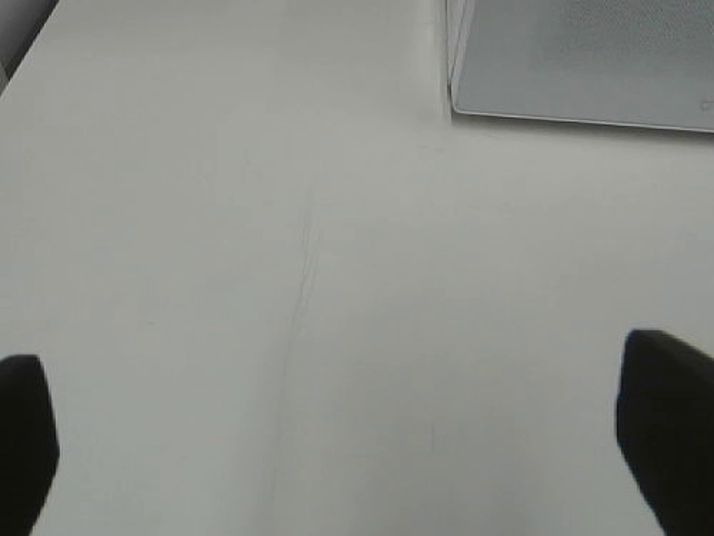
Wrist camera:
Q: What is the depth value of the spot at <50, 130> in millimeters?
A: 505 millimeters
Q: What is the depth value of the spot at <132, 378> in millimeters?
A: 390 millimeters
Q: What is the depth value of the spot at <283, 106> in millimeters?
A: 530 millimeters
